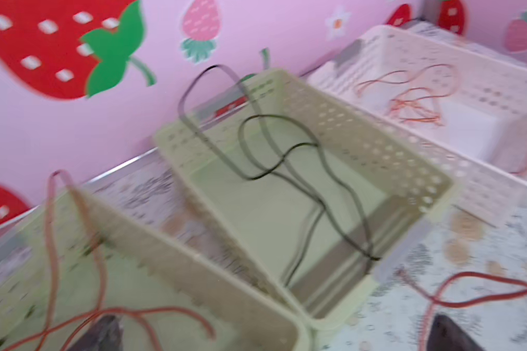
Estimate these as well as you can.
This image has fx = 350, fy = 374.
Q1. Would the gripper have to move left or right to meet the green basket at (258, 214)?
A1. left

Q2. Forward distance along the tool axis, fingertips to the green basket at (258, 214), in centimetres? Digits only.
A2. 28.4

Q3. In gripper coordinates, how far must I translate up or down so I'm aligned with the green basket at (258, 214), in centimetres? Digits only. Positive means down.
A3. 19.1

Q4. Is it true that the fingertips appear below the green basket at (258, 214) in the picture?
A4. yes

